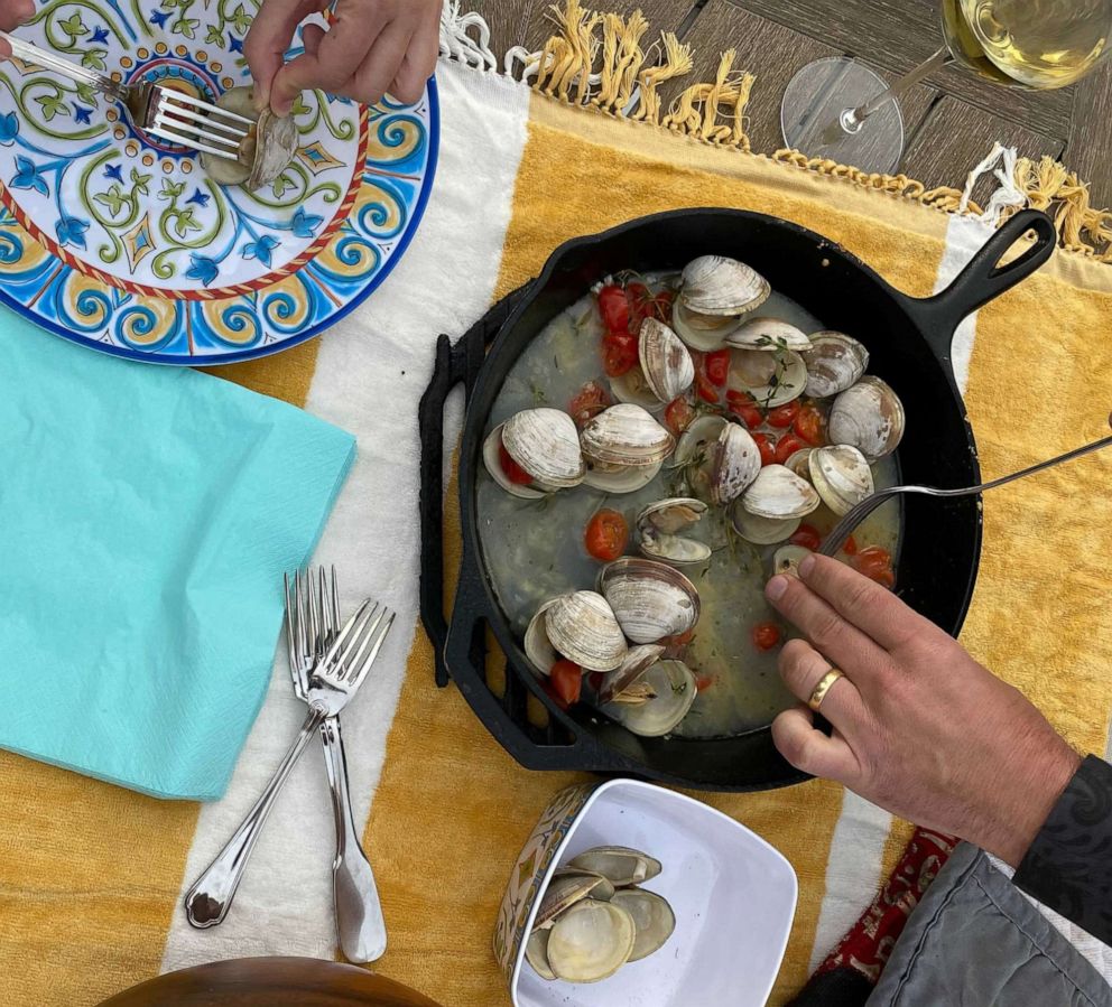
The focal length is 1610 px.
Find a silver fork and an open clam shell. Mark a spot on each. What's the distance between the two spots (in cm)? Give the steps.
Silver fork: at (350, 849), depth ≈ 81.8 cm
Open clam shell: at (649, 598), depth ≈ 80.2 cm
Gap in the image plane ≈ 19.9 cm
Depth gap = 81.8 − 80.2 = 1.6 cm
Straight-line distance = √(gap in the image plane² + depth gap²) = √(19.9² + 1.6²) = 20.0 cm
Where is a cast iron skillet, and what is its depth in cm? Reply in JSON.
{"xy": [837, 307], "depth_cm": 86.0}
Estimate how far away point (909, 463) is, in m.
0.874
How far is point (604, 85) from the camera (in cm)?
87.5
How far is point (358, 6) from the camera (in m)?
0.714
